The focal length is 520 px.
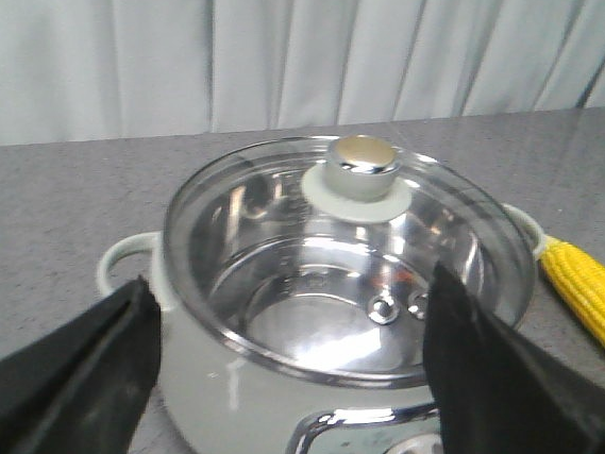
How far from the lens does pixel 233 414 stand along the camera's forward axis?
283 millimetres

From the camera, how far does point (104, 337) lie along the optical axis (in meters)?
0.09

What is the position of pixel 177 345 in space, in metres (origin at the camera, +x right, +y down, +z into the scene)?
(-0.070, 0.066, 0.298)

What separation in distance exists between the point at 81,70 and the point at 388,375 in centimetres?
52.9

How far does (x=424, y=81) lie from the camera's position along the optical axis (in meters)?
0.78

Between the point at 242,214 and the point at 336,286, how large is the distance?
106mm

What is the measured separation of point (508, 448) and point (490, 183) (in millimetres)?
638

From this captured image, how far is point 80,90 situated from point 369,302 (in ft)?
1.43

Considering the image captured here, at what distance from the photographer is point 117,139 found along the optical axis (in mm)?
675

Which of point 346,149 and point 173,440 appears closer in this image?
point 346,149

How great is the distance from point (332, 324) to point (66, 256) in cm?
26.1

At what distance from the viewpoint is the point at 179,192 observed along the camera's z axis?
0.35 meters

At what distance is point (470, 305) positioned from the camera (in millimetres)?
100

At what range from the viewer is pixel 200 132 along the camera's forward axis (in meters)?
0.71

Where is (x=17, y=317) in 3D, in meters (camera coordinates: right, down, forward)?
(-0.230, 0.073, 0.431)

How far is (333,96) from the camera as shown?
750 millimetres

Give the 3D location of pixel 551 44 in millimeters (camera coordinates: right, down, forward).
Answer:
(388, -285, 804)

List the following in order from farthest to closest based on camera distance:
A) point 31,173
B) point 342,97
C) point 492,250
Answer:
1. point 342,97
2. point 31,173
3. point 492,250

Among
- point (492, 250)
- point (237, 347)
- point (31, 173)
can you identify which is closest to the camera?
point (237, 347)

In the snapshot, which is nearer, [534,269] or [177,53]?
[534,269]

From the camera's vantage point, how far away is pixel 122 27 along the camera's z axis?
23.10 inches

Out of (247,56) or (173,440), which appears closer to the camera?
(173,440)
